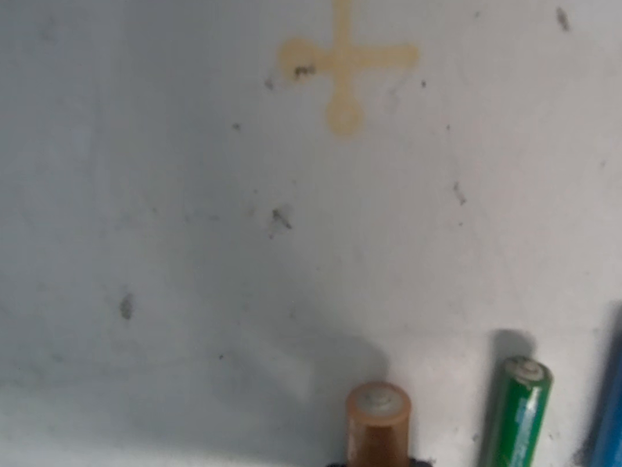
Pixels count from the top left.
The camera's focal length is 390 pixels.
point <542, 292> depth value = 8 cm
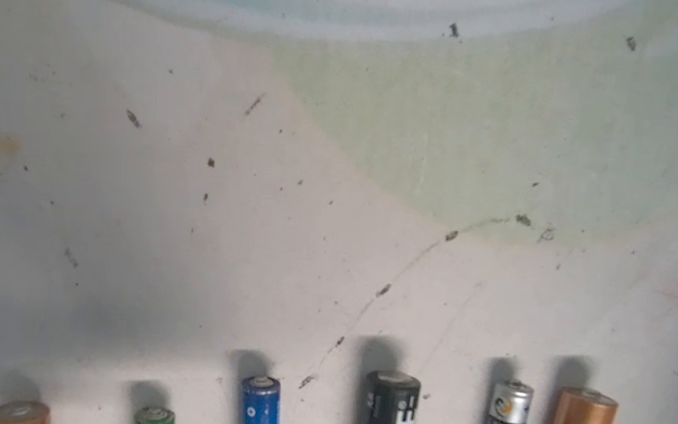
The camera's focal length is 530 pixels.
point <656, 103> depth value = 17 cm
